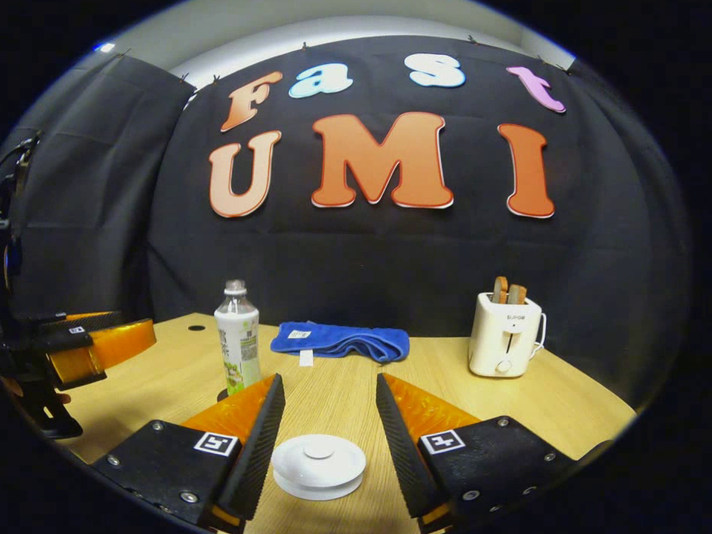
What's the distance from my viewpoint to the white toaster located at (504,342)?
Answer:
34.7 cm
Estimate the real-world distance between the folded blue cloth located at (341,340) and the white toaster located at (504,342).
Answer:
32.8 cm
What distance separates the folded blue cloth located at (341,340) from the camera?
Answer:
49.2 cm
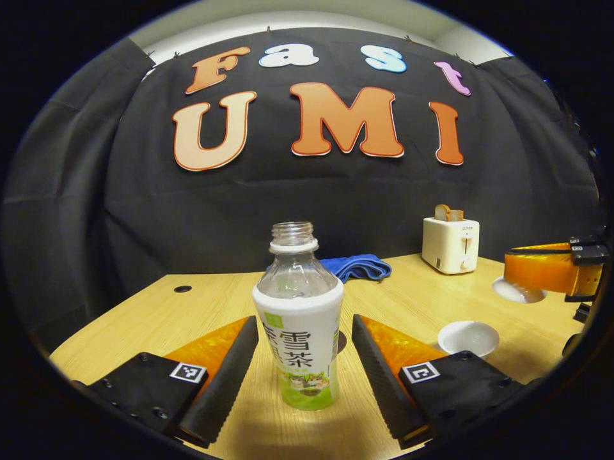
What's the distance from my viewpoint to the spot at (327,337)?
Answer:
10.9 cm
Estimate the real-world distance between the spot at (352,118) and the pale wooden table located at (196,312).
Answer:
70.7 cm
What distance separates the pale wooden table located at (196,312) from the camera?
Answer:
34.3 cm
